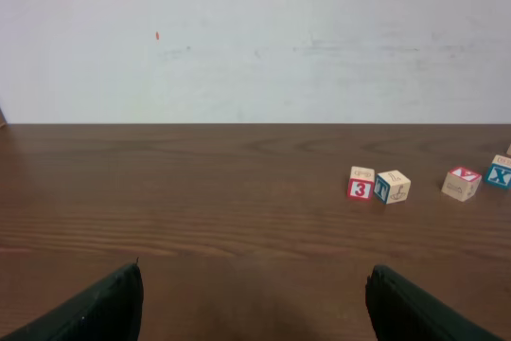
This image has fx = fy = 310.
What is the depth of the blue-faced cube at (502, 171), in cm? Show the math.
Physical span ~ 3.9 cm
Endpoints: (498, 185), (507, 157)
Apparent span = sqrt((507 - 498)**2 + (185 - 157)**2) = 29 px
Distance from the camera = focal length * physical span / apparent span = 310 * 3.9 / 29 = 41.7 cm
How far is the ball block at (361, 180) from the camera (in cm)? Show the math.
Physical span ~ 3.9 cm
Endpoints: (359, 198), (363, 168)
Apparent span = sqrt((363 - 359)**2 + (198 - 168)**2) = 30 px
Distance from the camera = focal length * physical span / apparent span = 310 * 3.9 / 30 = 40.3 cm
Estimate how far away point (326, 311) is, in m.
0.264
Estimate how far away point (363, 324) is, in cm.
25.3
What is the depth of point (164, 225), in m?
0.361
